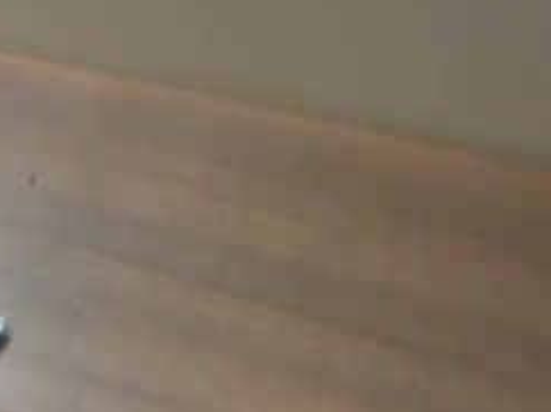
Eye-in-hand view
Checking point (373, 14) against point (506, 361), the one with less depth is point (506, 361).
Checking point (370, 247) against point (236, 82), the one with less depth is point (370, 247).
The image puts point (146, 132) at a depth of 654 mm.
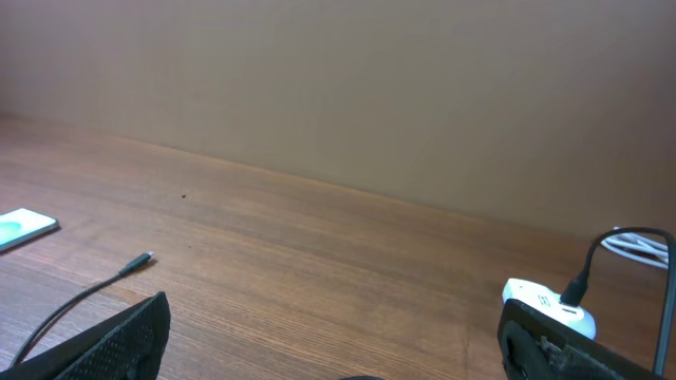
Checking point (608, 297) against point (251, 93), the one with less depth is point (608, 297).
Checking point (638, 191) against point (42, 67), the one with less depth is point (638, 191).
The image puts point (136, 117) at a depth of 720 mm.
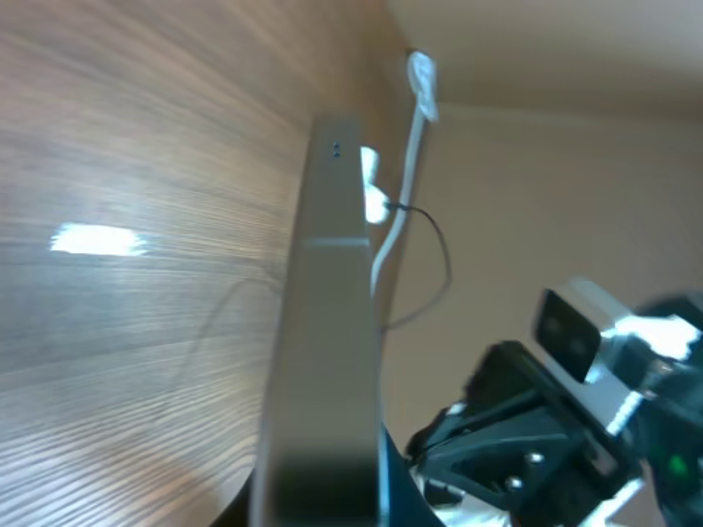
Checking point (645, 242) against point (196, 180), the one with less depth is point (196, 180).
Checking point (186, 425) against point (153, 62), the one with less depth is point (153, 62).
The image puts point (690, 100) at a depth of 811 mm.
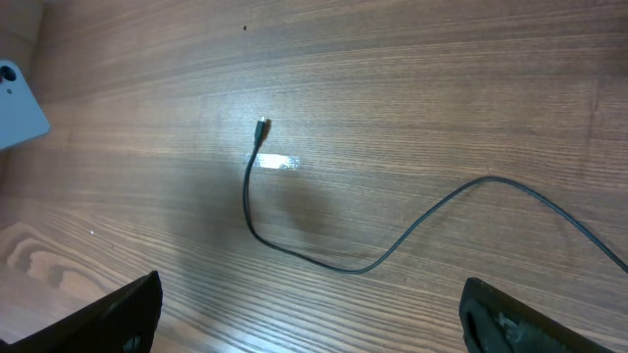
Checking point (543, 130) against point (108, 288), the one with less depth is point (543, 130).
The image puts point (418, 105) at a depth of 353 mm.
